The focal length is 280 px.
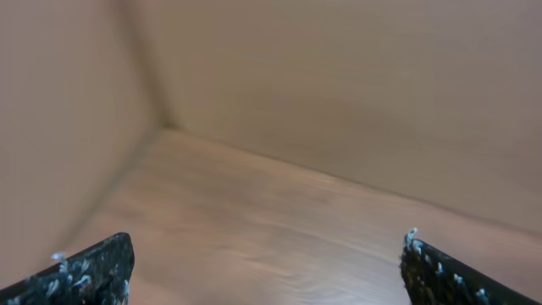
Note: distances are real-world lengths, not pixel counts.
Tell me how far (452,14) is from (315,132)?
31.7cm

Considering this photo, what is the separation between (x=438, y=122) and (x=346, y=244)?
11.84 inches

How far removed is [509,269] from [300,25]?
62.9cm

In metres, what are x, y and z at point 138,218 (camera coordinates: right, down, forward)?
(-0.304, 0.148, 0.624)

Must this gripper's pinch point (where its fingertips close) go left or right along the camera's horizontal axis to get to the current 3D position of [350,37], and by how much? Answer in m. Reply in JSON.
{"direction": "right", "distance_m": 0.122}

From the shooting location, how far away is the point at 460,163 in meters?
0.529

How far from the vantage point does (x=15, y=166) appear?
1.525 feet

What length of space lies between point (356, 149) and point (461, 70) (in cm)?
24.7

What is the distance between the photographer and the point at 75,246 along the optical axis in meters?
0.584

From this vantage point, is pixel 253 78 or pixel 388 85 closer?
pixel 388 85

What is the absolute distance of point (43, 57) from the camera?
465 millimetres

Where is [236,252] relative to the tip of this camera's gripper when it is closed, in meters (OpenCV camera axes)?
(-0.073, 0.175, 0.481)

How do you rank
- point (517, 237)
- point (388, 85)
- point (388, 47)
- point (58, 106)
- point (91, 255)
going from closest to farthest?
point (91, 255) → point (388, 47) → point (388, 85) → point (58, 106) → point (517, 237)

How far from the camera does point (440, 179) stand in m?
0.577

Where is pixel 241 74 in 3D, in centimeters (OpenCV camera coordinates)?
(-6.1, -15.7, 55.6)

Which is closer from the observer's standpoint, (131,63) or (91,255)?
(91,255)

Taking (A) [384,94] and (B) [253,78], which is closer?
(A) [384,94]

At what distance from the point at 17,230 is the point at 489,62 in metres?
0.819

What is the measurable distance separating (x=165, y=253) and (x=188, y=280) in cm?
7.7

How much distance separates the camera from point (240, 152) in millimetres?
741

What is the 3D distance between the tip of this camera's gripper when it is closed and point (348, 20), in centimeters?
40.4

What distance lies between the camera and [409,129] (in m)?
0.512

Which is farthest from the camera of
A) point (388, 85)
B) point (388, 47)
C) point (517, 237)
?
point (517, 237)

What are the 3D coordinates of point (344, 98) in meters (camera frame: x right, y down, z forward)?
(0.134, -0.101, 0.512)

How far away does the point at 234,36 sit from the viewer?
0.496 metres

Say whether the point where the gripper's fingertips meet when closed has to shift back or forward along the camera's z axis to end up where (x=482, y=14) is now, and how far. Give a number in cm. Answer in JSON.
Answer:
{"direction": "forward", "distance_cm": 25.1}

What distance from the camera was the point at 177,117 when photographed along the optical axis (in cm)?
74.3
